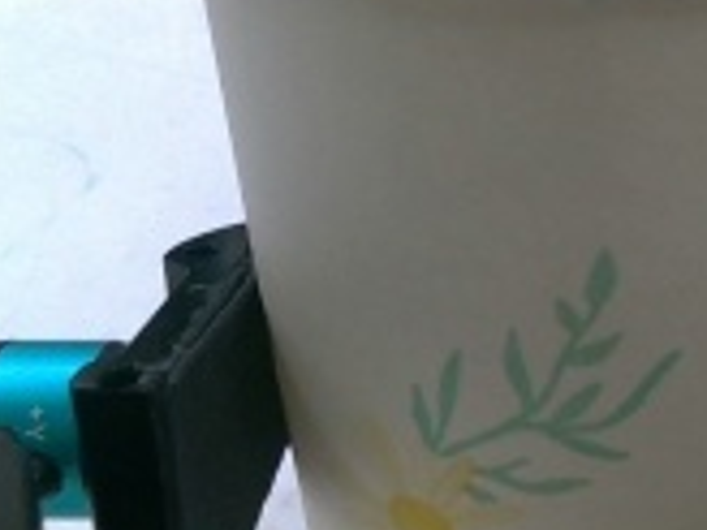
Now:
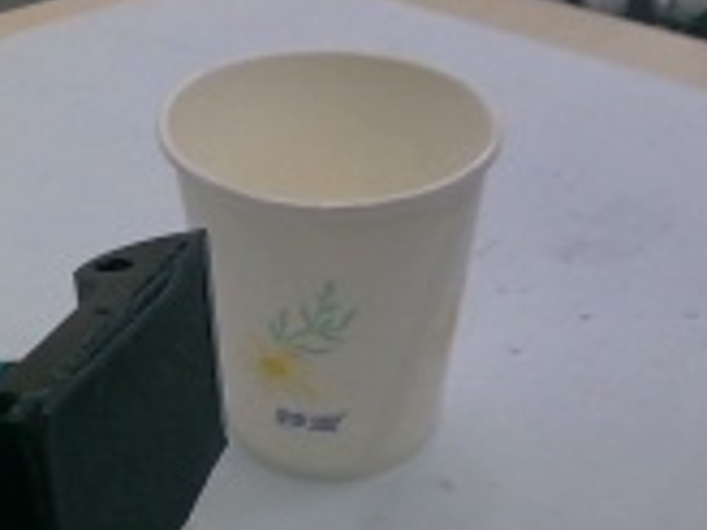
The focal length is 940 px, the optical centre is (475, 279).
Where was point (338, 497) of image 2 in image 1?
hidden
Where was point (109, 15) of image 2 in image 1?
out of view
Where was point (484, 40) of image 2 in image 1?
out of view
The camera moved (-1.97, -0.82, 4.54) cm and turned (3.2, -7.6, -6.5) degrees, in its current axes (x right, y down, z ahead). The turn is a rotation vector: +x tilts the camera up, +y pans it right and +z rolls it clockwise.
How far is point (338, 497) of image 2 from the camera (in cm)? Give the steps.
Same point in image 1: hidden, so can't triangulate
Estimated depth ≈ 21.6 cm
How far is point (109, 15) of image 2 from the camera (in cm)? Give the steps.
Same point in image 1: out of view, so can't triangulate
Estimated depth ≈ 44.8 cm
